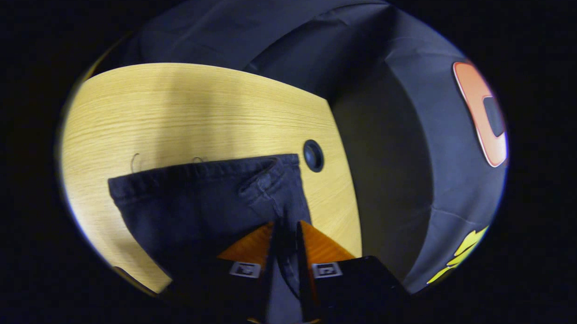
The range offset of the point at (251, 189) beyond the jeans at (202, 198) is 3.3 cm.
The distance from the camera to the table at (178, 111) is 10.3 cm.
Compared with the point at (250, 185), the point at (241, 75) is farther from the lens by 4.4 cm.
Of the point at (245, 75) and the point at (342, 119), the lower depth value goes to the point at (245, 75).
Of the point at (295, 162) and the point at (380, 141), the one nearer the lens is the point at (295, 162).
